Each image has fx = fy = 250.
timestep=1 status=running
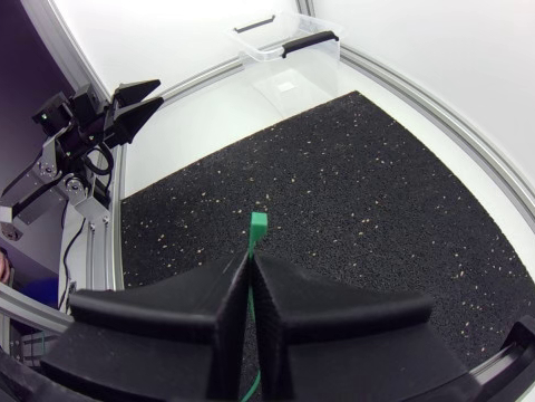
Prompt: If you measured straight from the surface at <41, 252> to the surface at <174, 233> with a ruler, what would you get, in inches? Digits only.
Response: 57.9

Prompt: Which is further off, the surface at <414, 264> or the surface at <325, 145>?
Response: surface at <325, 145>

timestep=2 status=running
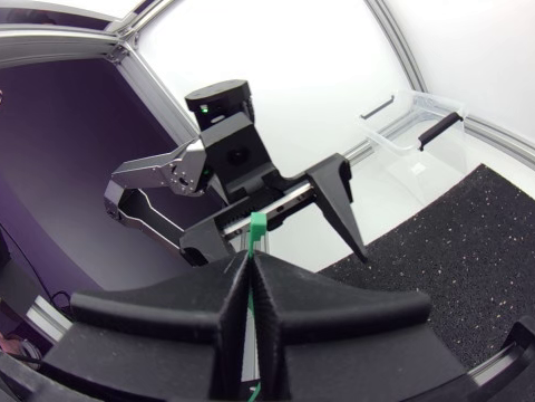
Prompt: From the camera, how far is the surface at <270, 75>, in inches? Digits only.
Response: 27.0

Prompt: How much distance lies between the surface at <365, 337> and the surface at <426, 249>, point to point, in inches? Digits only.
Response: 18.0

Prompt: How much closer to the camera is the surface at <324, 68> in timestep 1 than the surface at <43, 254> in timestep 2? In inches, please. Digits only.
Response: 17.1

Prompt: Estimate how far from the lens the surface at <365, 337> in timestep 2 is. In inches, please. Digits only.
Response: 1.5

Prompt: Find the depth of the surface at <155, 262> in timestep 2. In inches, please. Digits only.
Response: 67.1

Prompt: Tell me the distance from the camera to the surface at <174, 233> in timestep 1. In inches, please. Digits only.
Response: 16.2

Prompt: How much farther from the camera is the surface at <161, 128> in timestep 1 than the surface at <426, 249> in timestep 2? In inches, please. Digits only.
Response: 9.7

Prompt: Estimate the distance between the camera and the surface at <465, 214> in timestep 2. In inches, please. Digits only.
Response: 15.0

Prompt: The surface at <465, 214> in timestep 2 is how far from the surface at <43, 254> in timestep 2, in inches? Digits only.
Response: 65.1

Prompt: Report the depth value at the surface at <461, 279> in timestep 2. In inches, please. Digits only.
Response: 12.0

